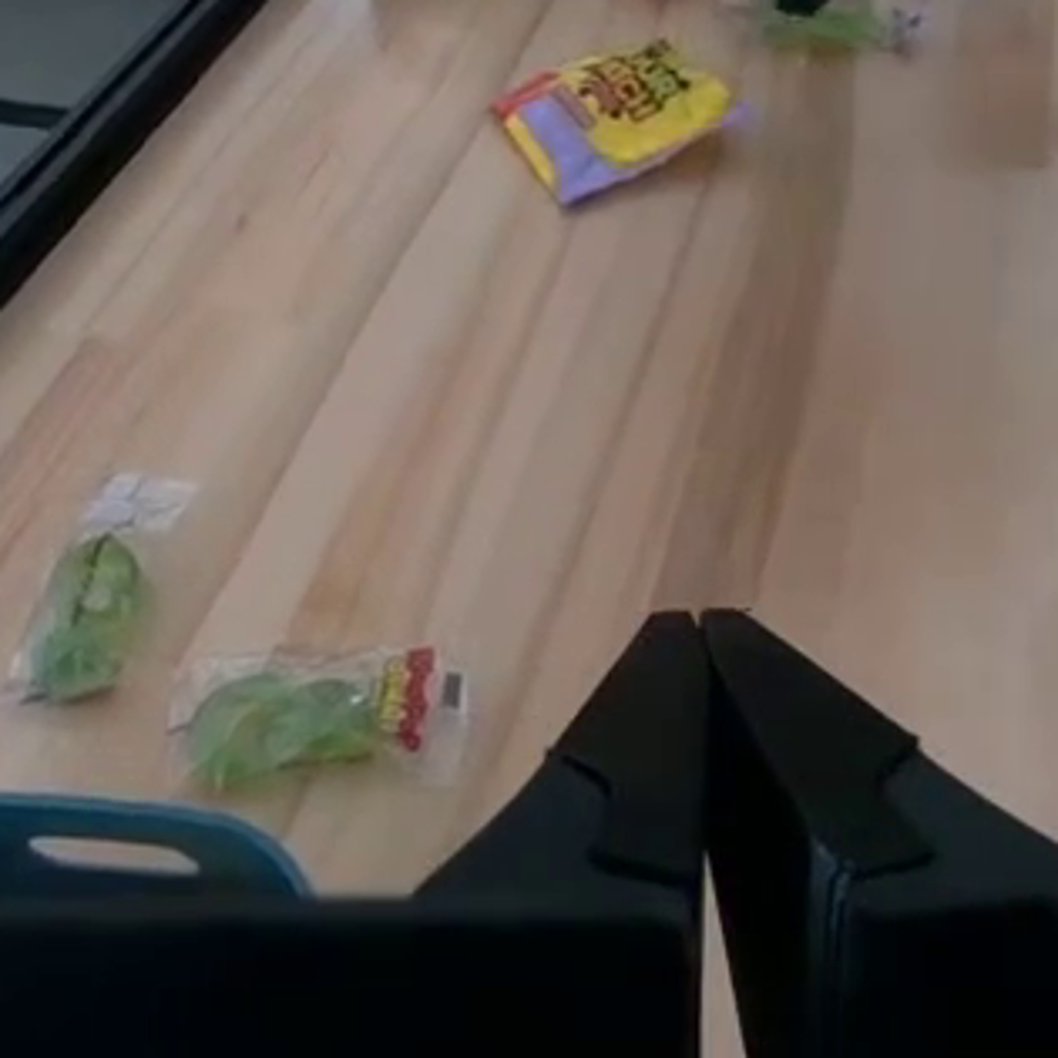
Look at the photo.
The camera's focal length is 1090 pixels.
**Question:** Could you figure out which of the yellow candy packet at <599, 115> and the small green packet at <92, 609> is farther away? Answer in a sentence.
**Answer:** Out of the yellow candy packet at <599, 115> and the small green packet at <92, 609>, the one further from the camera is the yellow candy packet.

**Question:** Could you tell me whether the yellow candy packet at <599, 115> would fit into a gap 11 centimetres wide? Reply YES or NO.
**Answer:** YES

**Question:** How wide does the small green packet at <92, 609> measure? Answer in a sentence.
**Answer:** The real-world width of the small green packet at <92, 609> is close to 0.027 metres.

